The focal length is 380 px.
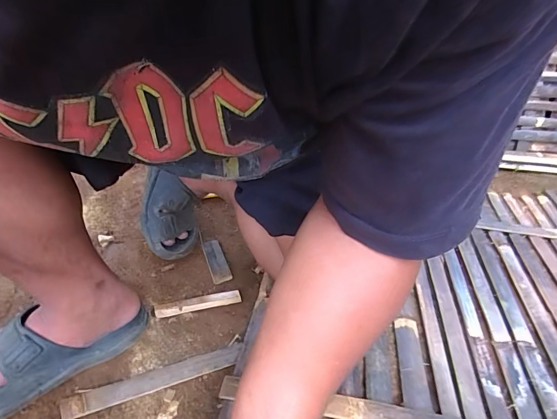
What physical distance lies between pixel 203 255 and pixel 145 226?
116 millimetres

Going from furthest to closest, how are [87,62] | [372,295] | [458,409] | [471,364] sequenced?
[471,364] > [458,409] > [372,295] > [87,62]

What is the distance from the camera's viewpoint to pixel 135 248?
28.44 inches

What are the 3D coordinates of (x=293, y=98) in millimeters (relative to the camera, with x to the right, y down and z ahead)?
(8, -56, 194)

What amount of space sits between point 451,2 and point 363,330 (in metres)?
0.219

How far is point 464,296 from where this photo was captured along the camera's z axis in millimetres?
643

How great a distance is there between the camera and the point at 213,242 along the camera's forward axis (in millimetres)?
731

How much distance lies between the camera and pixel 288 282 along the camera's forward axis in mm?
304

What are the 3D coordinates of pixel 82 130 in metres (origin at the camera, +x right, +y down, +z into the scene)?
(-0.108, -0.043, 0.211)

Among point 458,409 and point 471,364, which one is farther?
point 471,364

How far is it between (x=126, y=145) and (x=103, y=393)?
0.373 metres

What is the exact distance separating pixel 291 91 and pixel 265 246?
39.6 centimetres

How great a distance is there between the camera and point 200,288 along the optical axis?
0.644m

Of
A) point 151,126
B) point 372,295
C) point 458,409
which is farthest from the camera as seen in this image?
point 458,409

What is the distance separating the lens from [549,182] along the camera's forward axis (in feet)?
3.419

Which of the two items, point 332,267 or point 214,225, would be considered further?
point 214,225

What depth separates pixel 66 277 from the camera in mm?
436

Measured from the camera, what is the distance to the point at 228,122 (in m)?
0.209

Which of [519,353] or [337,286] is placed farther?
[519,353]

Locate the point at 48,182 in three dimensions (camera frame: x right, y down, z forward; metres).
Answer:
(-0.217, -0.025, 0.363)

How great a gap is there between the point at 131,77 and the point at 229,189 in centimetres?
46.0

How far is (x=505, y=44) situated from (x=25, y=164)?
1.195ft

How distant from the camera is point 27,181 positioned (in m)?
0.342
